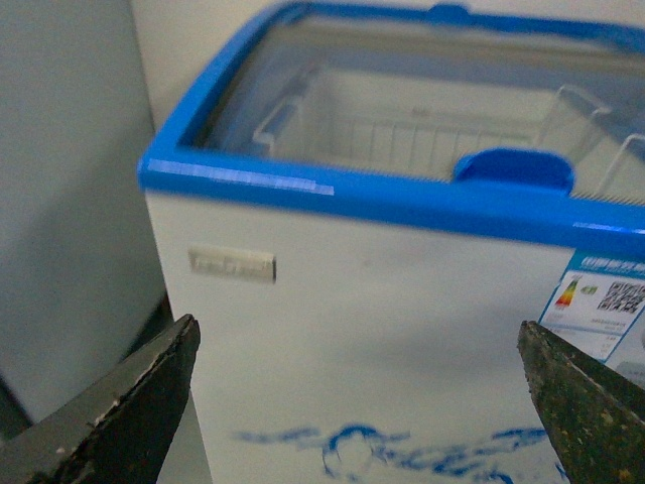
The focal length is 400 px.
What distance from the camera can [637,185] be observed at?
1.445 ft

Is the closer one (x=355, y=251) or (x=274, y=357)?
(x=355, y=251)

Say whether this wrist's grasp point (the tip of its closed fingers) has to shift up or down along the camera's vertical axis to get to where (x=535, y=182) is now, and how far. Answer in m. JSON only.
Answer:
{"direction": "up", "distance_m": 0.065}

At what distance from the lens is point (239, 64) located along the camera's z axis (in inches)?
15.89

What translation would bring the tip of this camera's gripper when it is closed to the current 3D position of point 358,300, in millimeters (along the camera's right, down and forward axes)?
(19, 20, 210)

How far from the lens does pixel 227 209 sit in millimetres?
287

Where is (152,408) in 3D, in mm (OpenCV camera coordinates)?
(-33, 31, 78)

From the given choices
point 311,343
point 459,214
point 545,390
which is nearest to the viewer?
point 545,390

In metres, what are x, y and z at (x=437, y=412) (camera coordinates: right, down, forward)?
(0.108, 0.154, 0.373)

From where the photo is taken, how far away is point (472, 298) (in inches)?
11.67

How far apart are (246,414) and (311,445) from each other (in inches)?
3.13

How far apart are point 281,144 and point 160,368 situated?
0.37 meters

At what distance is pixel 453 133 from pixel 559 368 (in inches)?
27.55

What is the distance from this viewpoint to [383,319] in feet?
1.04

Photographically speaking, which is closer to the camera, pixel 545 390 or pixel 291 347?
pixel 545 390

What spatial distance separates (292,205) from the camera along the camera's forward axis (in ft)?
0.89

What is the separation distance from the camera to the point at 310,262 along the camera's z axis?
299 millimetres

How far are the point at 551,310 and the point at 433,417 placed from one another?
6.16 inches

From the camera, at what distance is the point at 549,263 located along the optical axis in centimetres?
27.1

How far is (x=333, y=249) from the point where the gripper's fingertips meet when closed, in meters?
0.19

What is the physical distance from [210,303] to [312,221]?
4.98 inches

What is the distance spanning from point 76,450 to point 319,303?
0.866ft

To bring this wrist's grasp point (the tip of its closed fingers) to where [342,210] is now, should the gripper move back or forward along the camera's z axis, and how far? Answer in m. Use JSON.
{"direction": "forward", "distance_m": 0.166}

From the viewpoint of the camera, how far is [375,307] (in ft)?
1.02

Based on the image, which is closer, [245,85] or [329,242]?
[329,242]

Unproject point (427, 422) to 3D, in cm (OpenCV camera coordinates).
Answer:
(10.1, 16.8, 38.4)

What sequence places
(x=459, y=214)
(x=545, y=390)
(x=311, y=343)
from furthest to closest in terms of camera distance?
(x=311, y=343), (x=459, y=214), (x=545, y=390)
